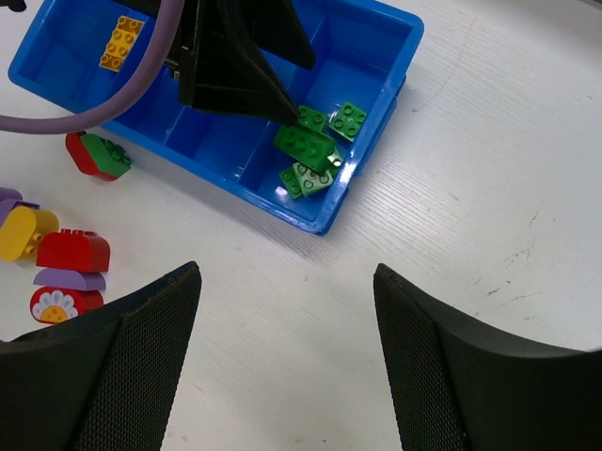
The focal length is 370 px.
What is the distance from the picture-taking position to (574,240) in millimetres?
342

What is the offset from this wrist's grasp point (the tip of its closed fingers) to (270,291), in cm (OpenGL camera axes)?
(-2.5, -4.6, -23.0)

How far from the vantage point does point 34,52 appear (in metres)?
0.362

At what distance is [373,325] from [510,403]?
314 mm

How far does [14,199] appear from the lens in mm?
404

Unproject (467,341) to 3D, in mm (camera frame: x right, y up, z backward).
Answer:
(34, -23, -74)

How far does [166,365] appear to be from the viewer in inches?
4.49

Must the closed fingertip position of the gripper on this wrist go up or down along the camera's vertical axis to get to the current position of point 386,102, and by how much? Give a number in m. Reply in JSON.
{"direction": "up", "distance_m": 0.121}

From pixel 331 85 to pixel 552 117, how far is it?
22.0 cm

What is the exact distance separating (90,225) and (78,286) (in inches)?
3.01

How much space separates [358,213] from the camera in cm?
37.4

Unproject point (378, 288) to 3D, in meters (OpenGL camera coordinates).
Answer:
(0.030, -0.022, -0.142)

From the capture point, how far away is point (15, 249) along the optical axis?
1.296 feet

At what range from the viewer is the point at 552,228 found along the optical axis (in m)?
0.345

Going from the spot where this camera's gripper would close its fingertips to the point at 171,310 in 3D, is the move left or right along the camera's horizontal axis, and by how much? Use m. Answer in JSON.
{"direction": "left", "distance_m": 0.036}

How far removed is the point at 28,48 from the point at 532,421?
0.476 m

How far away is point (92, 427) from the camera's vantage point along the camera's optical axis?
0.249 ft

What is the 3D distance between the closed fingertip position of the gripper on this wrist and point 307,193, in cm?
20.9

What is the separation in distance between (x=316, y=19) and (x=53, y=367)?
0.373 m

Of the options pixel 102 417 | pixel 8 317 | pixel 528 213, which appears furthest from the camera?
pixel 8 317

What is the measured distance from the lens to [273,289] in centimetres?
37.9

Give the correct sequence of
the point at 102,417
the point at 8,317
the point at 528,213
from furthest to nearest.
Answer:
the point at 8,317 → the point at 528,213 → the point at 102,417

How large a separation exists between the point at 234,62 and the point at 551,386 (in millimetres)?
242

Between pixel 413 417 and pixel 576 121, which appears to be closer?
pixel 413 417

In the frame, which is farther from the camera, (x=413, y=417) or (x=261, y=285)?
(x=261, y=285)

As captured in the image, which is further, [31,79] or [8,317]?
[8,317]

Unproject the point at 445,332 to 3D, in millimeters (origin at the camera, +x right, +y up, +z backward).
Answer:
(32, -23, -82)
